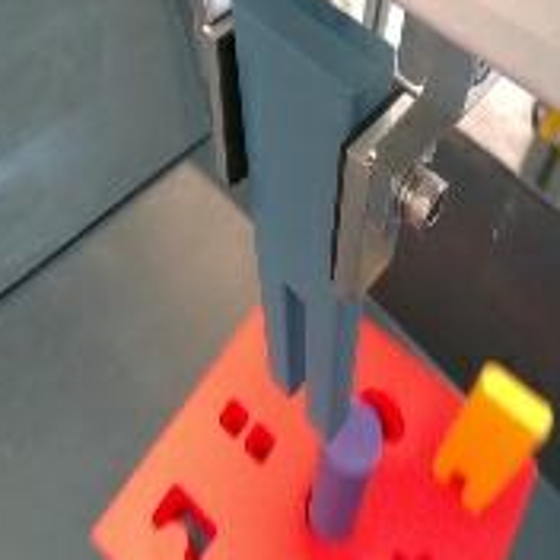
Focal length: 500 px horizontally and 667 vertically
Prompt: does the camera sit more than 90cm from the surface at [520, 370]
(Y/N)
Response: N.

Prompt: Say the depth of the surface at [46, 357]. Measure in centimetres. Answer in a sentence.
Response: Seen from the camera, the surface at [46, 357] lies at a depth of 44.7cm.

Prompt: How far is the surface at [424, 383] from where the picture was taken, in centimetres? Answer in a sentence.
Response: From the viewpoint of this photo, the surface at [424, 383] is 39.0cm away.

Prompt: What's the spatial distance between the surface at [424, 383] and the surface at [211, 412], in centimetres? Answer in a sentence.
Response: The straight-line distance between the surface at [424, 383] and the surface at [211, 412] is 16.7cm.

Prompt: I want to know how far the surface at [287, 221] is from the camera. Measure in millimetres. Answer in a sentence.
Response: Seen from the camera, the surface at [287, 221] lies at a depth of 158mm.

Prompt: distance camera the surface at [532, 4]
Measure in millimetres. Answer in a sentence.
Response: The z-distance from the camera to the surface at [532, 4] is 65mm.

